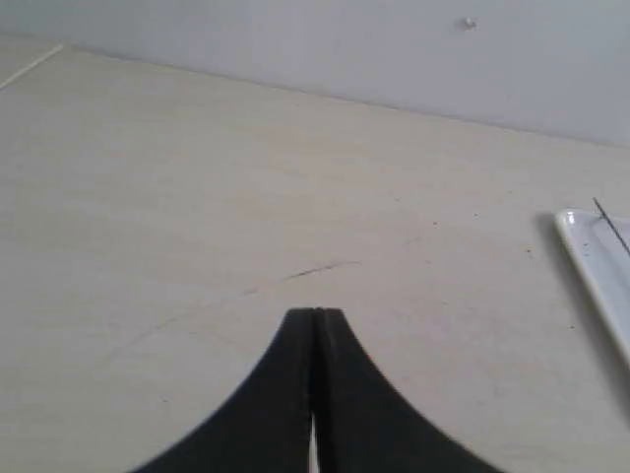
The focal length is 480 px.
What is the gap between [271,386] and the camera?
0.080 m

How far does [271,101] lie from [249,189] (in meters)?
0.199

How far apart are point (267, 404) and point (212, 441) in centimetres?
1.2

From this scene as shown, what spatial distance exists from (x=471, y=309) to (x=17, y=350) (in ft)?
0.986

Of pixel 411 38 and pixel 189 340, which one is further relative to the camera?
pixel 411 38

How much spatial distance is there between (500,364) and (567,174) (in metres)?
0.316

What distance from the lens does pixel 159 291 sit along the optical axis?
33.7 cm

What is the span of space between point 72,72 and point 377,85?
386 millimetres

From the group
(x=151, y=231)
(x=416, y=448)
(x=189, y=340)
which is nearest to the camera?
(x=416, y=448)

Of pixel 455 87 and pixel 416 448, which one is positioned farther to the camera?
pixel 455 87

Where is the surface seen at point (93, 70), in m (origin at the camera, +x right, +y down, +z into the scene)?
(-0.274, -0.179, 0.609)

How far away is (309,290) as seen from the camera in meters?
0.355

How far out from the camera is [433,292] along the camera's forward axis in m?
0.372

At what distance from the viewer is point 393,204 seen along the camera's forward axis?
1.507ft

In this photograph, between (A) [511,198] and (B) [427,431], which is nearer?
(B) [427,431]

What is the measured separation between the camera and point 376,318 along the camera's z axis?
342 mm

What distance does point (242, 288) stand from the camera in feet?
1.143

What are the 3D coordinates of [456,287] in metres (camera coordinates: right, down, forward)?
(0.112, 0.057, 0.379)

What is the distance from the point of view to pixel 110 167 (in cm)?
44.7

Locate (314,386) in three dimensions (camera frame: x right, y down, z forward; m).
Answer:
(0.000, 0.035, 0.098)

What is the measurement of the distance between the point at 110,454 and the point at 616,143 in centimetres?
70.2

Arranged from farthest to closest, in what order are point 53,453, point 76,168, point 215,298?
point 76,168 → point 215,298 → point 53,453

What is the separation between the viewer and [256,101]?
0.602 m
